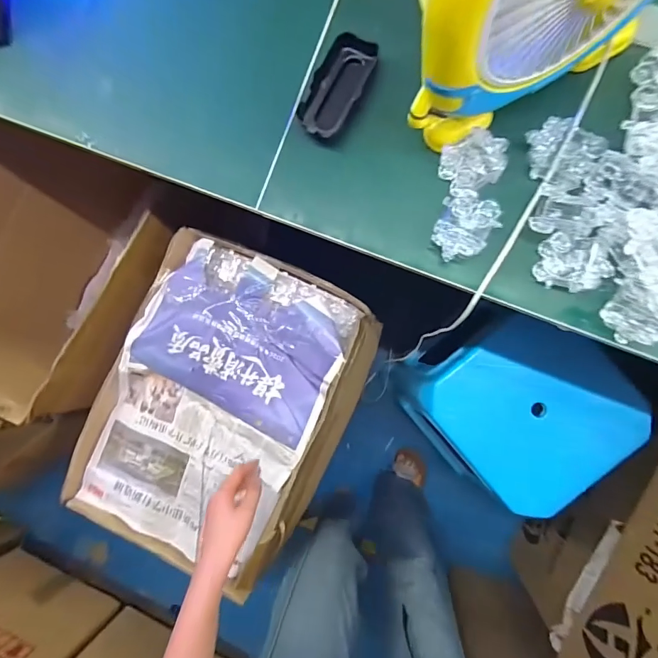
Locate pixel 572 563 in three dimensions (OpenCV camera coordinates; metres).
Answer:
(0.517, 0.498, 0.850)

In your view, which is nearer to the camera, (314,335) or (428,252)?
(428,252)

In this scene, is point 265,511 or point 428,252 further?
point 265,511

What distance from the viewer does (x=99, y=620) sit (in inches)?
44.43

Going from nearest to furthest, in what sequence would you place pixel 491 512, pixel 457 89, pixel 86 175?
pixel 457 89, pixel 86 175, pixel 491 512

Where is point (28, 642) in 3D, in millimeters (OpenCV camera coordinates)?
(-722, 754, 1011)

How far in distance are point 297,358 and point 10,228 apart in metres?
0.780

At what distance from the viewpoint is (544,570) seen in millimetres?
912

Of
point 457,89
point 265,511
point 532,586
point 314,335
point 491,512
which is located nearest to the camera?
point 457,89

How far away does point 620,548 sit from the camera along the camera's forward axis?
684 millimetres

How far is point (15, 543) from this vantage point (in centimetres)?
130.4

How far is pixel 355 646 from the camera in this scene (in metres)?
0.605

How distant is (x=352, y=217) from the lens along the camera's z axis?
0.455 meters

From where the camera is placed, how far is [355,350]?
2.258 ft

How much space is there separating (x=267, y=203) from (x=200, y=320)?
0.297 meters

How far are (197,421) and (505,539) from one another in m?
1.064

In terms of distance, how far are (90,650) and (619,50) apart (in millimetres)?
1557

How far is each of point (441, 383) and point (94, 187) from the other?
41.20 inches

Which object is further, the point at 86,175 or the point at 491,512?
the point at 491,512

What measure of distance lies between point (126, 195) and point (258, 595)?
1.150 m

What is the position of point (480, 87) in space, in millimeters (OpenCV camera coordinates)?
(130, -208, 347)

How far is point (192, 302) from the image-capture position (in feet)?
2.300

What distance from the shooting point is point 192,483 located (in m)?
0.710
